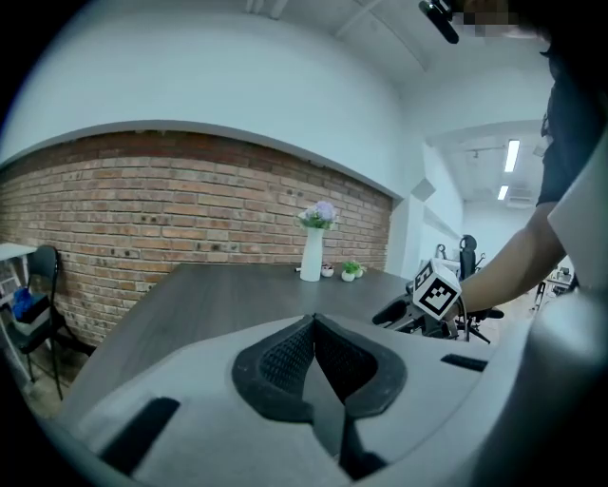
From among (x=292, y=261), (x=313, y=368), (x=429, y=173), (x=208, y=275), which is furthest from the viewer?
(x=429, y=173)

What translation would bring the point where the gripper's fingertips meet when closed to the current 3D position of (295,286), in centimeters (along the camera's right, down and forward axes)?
(-5.3, 11.3, 43.0)

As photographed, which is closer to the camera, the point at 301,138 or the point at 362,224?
the point at 301,138

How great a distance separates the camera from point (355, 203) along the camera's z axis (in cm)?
109.2

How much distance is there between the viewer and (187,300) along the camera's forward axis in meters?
0.32

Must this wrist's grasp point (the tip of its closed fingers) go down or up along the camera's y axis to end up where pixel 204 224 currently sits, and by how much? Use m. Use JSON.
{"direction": "up", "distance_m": 0.154}

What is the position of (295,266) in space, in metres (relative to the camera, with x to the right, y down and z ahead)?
(-0.067, 0.134, 0.822)

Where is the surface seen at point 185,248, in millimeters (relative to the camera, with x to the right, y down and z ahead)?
(-612, 25, 595)

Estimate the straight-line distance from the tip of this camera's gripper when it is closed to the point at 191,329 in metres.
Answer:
0.30

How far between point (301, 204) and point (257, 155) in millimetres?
387

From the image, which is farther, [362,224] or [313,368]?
[362,224]

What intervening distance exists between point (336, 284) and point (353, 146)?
2.944ft

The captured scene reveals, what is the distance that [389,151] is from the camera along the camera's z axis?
3.413ft

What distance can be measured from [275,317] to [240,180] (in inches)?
27.12

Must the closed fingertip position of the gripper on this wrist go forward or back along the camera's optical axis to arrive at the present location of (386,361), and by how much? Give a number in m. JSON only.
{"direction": "back", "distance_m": 0.065}

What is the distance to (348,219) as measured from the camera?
1070 millimetres

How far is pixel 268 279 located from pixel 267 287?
8.5 cm

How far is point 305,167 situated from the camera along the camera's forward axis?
2.798ft

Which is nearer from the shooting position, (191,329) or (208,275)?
(191,329)

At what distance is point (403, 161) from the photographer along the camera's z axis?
116.6cm

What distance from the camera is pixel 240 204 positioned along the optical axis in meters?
0.71

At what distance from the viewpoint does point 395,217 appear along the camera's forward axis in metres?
1.31

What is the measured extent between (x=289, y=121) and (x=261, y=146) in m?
0.21

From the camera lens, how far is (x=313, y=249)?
2.021ft

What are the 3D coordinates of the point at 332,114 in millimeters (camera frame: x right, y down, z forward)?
(165, -840, 739)

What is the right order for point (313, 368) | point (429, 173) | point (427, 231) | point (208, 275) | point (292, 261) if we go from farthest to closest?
point (427, 231), point (429, 173), point (292, 261), point (208, 275), point (313, 368)

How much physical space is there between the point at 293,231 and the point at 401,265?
110.6 centimetres
